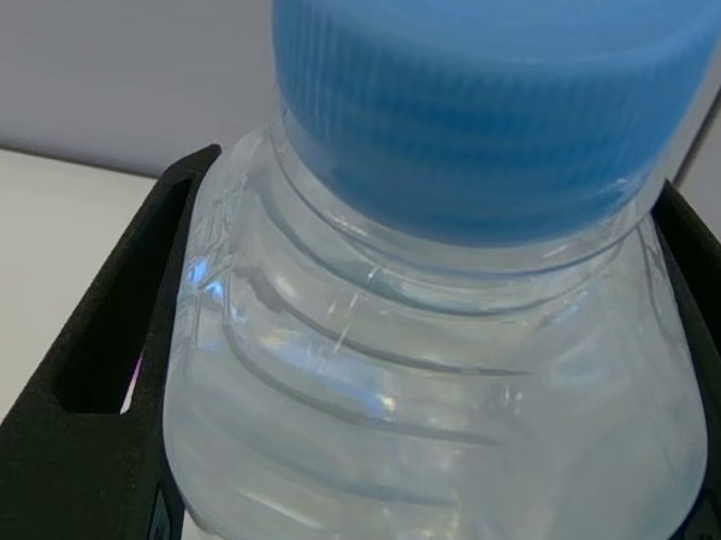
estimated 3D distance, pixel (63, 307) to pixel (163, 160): 7.7 centimeters.
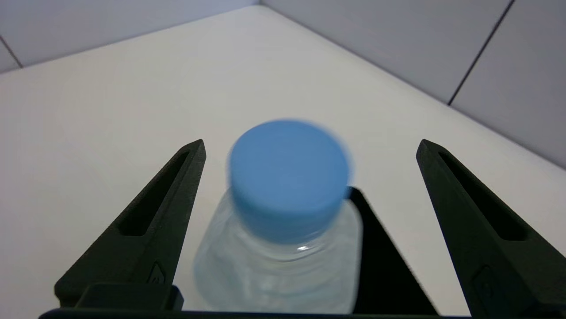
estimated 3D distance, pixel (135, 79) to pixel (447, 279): 45.6 centimeters.
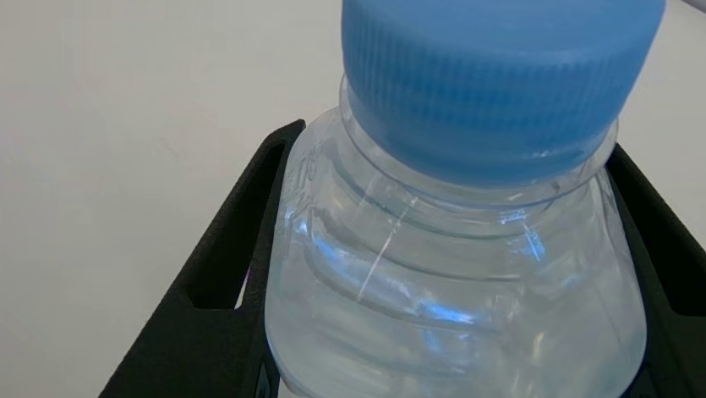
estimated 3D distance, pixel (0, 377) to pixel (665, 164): 33.2 centimeters.
